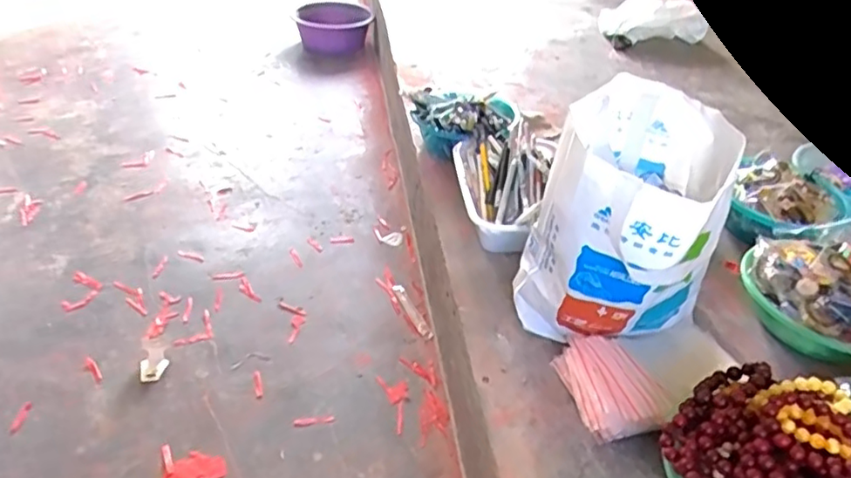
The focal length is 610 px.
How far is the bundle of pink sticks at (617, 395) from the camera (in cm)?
75.6
